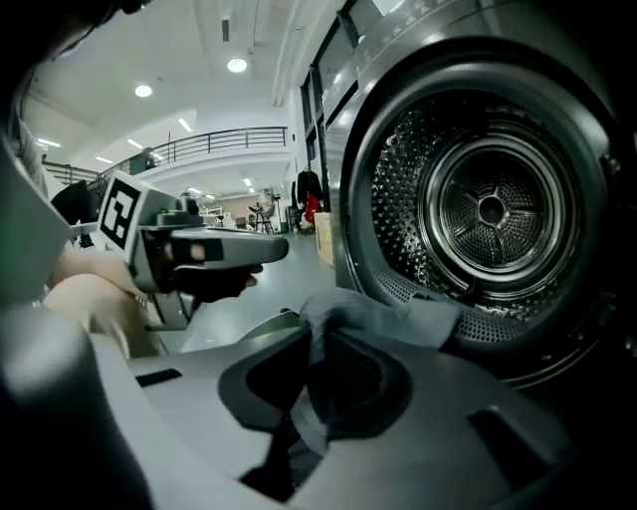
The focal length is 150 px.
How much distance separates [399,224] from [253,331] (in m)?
0.60

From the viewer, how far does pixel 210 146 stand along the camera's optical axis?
3.56 metres

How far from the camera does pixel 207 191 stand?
4704 mm

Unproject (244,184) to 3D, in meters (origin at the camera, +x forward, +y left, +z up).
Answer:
(5.008, 2.734, 2.511)

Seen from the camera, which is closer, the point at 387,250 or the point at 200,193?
the point at 387,250

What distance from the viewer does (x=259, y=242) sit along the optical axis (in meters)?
0.13

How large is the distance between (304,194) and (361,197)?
10.079 feet

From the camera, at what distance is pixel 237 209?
532.9 centimetres

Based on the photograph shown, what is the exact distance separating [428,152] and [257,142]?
17.799 ft

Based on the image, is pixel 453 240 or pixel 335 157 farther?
pixel 453 240

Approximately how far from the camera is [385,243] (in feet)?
1.65

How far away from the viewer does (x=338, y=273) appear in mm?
452

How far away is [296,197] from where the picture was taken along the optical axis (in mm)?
3405

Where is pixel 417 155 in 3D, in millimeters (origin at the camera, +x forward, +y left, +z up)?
(428, -362, 348)

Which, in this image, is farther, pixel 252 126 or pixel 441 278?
pixel 252 126

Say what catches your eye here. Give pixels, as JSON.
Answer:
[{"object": "cloth", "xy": [387, 315]}, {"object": "drum", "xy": [494, 210]}]

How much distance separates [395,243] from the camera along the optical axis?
52.2cm

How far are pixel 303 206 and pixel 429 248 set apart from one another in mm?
3045
